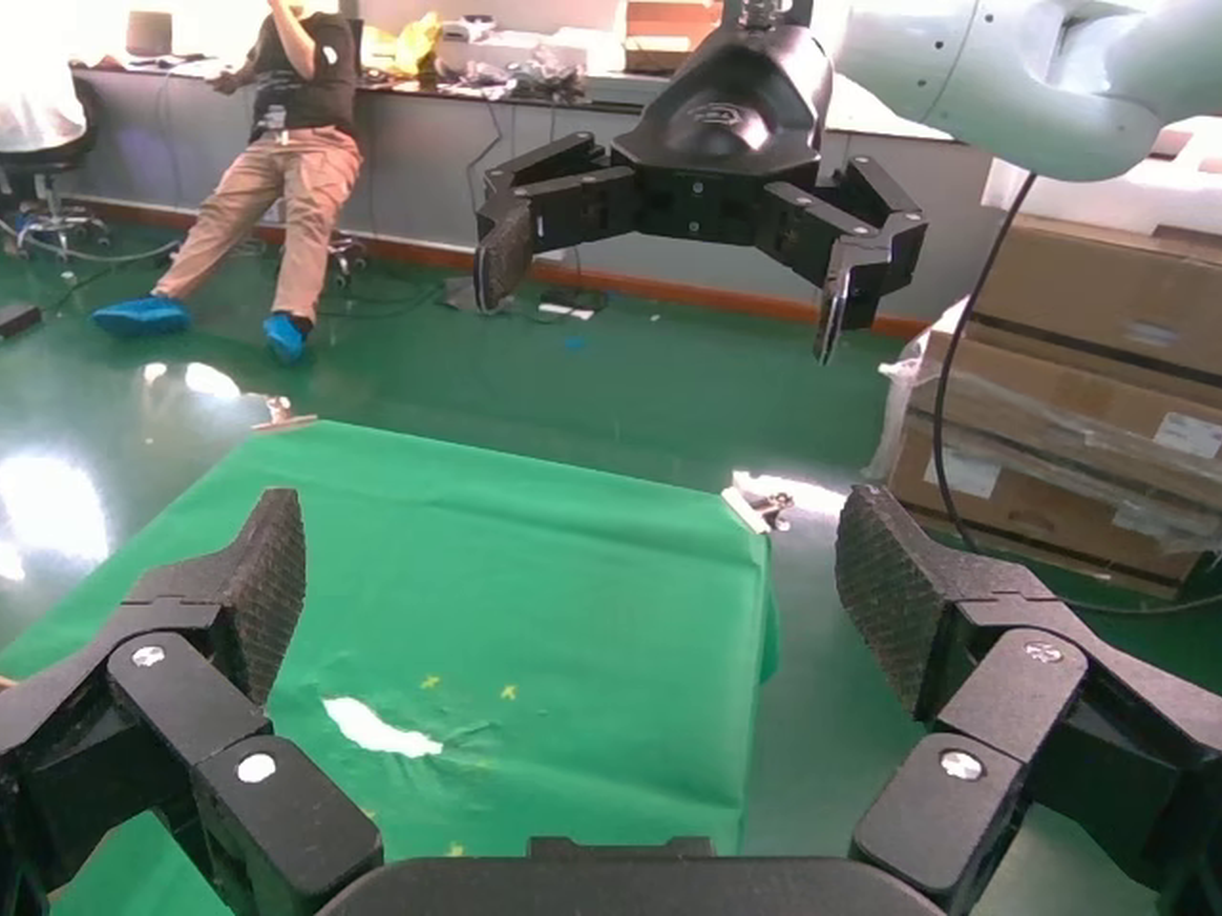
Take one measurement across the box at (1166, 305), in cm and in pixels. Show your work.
Real size ≈ 28.2 cm
Edges: (1147, 386), (1182, 239)
Size in the image = √((1182 − 1147)² + (386 − 239)²) = 151 px
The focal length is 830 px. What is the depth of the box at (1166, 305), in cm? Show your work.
Distance from the camera = focal length × real size ÷ size in the image = 830 × 28.2 ÷ 151 = 155.0 cm
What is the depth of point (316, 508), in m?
0.846
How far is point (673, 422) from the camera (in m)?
2.472
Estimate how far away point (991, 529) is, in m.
1.907
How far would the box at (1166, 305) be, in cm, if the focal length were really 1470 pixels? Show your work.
Distance from the camera = focal length × real size ÷ size in the image = 1470 × 28.2 ÷ 151 = 274.5 cm
